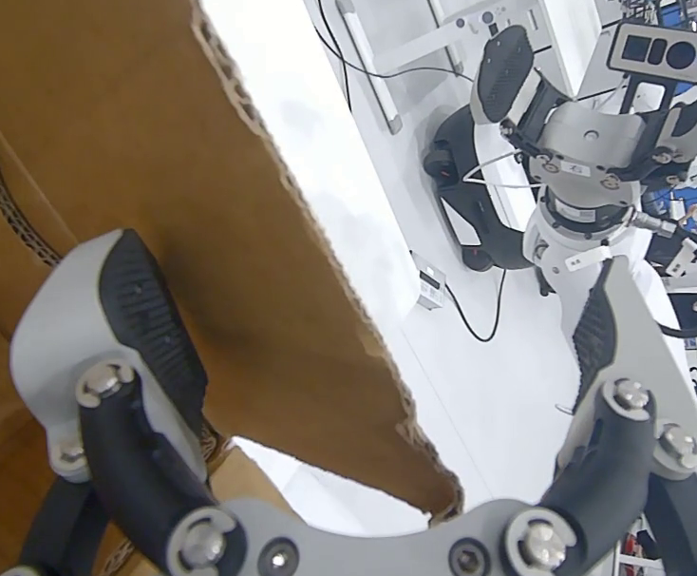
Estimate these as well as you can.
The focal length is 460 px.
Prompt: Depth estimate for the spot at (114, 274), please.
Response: 3.9 in

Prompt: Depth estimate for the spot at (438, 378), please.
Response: 71.2 in

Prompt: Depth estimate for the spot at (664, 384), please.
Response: 3.3 in

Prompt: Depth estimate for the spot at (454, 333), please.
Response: 76.3 in

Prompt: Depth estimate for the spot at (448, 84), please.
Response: 81.8 in

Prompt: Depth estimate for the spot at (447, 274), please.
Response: 75.4 in

